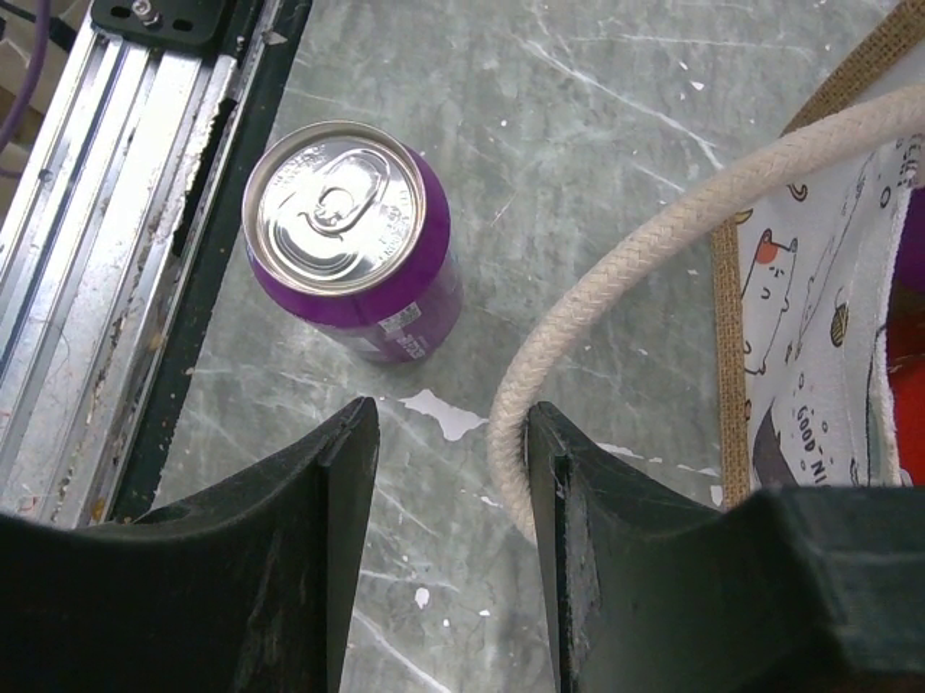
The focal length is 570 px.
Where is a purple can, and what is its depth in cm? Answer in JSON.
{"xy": [344, 215], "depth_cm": 16.4}
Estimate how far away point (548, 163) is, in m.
0.29
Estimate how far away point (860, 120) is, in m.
0.11
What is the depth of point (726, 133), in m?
0.29
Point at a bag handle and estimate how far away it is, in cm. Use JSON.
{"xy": [865, 126], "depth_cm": 11.2}
